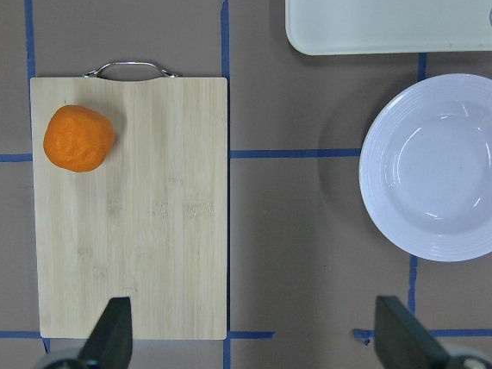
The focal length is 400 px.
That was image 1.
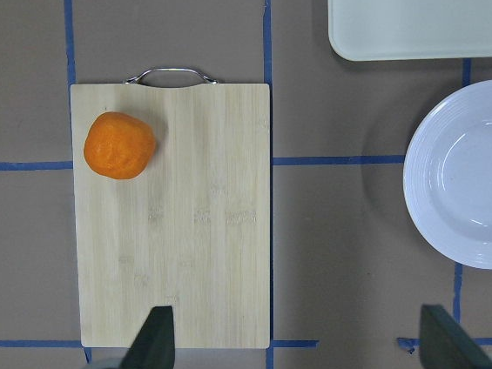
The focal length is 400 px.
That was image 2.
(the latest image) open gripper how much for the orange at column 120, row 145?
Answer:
0.071 m.
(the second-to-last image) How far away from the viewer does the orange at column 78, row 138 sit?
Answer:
0.423 m.
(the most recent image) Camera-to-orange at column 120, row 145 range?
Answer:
0.424 m.
